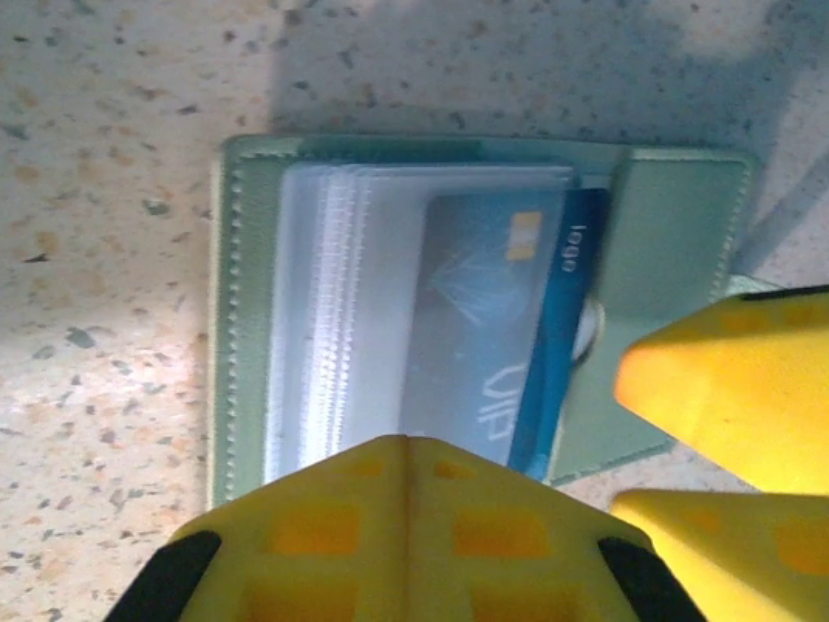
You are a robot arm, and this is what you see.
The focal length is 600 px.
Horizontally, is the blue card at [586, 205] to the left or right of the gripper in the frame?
right
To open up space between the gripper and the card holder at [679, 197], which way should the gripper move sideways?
left
